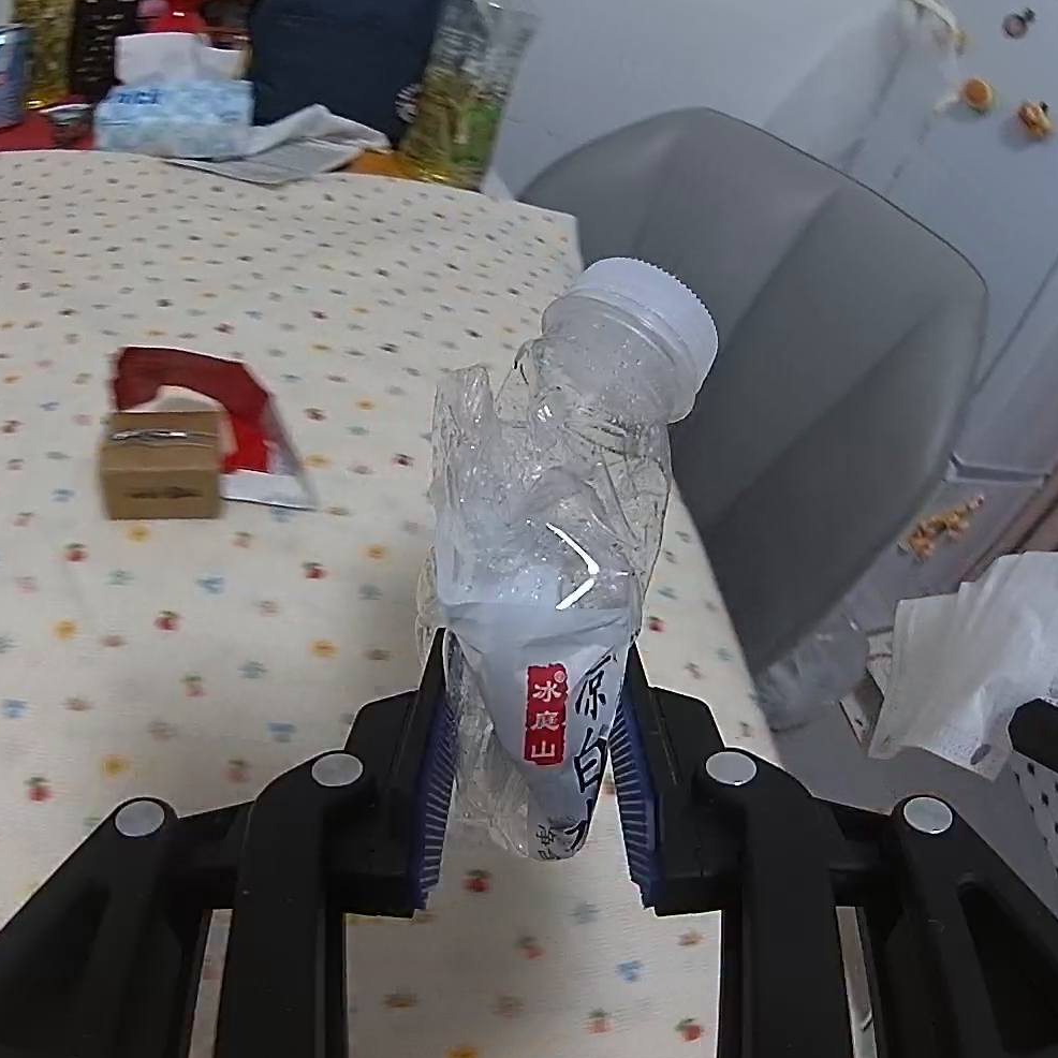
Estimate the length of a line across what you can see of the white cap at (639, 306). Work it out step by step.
Actual span ≈ 2.9 cm
Edge pixels: (601, 260), (703, 381)
Span in the image = √((703 - 601)² + (381 - 260)²) = 158 px
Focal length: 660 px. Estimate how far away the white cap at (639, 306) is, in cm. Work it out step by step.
Depth = focal length · actual span / span in the image = 660 · 2.9 / 158 = 12.1 cm
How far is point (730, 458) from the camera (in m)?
0.591
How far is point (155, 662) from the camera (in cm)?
17.7
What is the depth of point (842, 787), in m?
1.070
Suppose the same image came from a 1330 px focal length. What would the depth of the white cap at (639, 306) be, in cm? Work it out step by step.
Depth = focal length · actual span / span in the image = 1330 · 2.9 / 158 = 24.4 cm
